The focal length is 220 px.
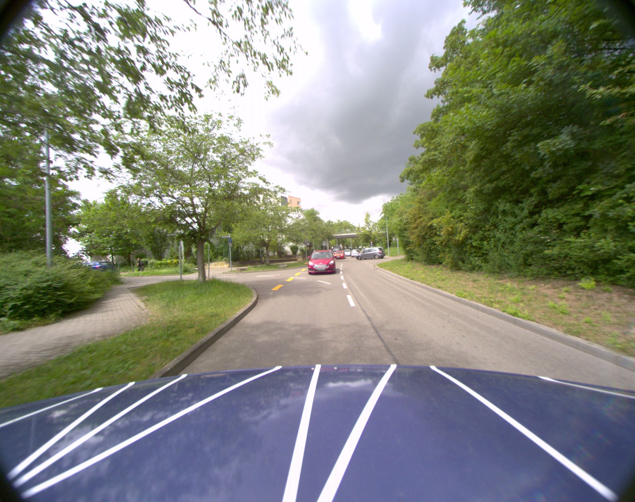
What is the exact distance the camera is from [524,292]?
18.8 feet

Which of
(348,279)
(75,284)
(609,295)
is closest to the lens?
(609,295)

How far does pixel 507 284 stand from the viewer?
6.75 metres

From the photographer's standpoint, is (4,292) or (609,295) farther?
(4,292)

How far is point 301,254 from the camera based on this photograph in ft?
120

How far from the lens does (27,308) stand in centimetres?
536

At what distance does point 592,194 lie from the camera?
14.7ft

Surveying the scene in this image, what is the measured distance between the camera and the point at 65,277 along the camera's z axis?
19.4 ft

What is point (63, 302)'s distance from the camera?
237 inches

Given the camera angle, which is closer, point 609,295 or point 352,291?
point 609,295

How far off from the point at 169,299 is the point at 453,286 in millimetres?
9478

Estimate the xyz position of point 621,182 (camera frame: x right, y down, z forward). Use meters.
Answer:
(5.76, -1.34, 4.24)

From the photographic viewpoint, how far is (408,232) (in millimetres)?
13893

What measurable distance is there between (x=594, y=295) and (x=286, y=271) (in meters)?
17.1

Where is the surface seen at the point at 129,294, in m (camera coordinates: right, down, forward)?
(-8.56, 1.84, 10.07)

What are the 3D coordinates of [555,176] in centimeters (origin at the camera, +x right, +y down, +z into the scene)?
(511, -166, 482)

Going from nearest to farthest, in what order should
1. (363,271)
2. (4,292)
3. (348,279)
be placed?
(4,292), (348,279), (363,271)

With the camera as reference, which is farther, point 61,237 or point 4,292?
point 61,237

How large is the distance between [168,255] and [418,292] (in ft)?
109

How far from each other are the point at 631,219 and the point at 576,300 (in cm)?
194

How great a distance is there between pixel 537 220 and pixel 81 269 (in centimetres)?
1444

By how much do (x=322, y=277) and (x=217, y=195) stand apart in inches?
347

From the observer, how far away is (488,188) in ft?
22.7
